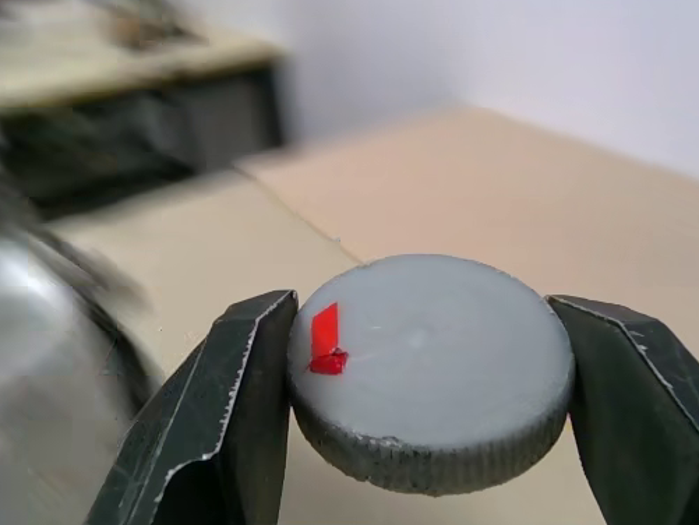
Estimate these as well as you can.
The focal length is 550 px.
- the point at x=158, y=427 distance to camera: 6.3 cm
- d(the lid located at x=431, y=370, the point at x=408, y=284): 2.2 cm
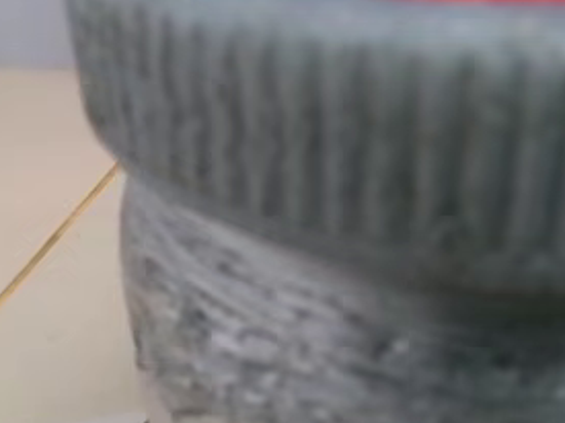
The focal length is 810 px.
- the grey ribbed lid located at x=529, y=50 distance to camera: 4.2 cm
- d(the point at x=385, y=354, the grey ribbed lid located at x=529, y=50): 2.1 cm
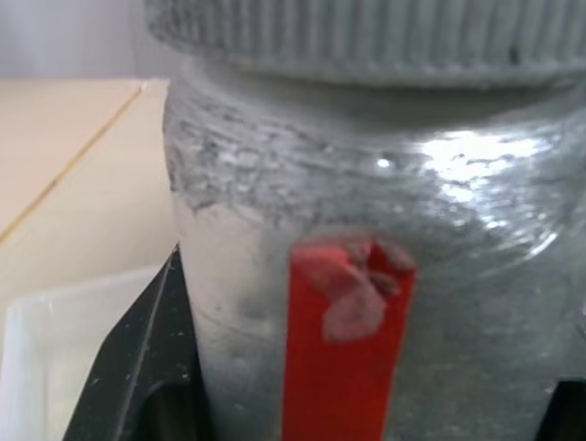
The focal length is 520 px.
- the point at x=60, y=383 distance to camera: 24.9 cm
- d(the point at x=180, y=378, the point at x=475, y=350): 3.2 cm
